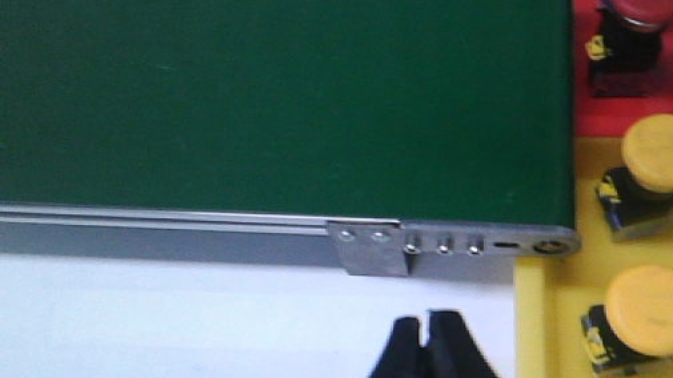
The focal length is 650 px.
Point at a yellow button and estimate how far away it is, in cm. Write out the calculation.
Pixel: (653, 305)
Edge pixels: (654, 265), (654, 354)
Span in the image = 354 - 265 = 89 px
Actual span ≈ 3.6 cm
Distance = focal length · actual span / span in the image = 650 · 3.6 / 89 = 26.3 cm
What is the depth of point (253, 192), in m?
0.302
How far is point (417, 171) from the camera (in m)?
0.303
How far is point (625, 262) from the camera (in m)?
0.350
